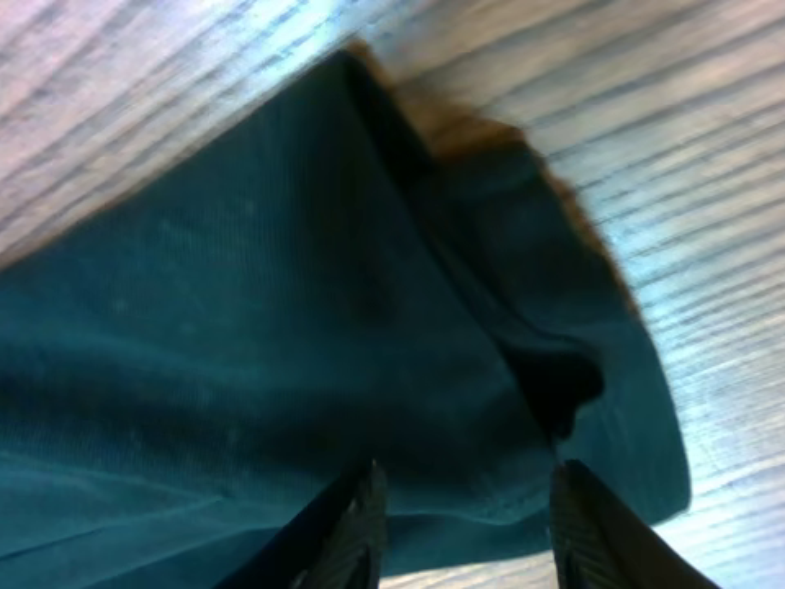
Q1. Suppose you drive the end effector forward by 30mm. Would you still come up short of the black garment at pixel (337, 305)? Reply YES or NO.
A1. YES

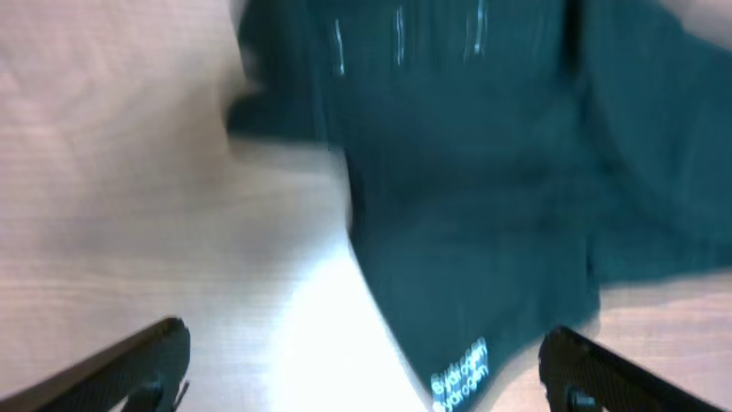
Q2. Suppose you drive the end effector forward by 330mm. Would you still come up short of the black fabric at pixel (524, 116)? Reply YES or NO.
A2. NO

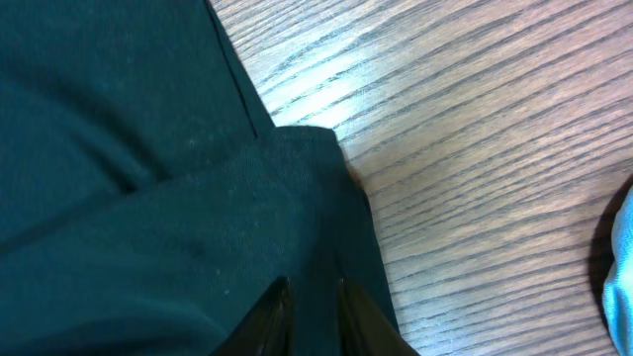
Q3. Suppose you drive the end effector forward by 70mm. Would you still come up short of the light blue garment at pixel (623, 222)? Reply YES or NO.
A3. NO

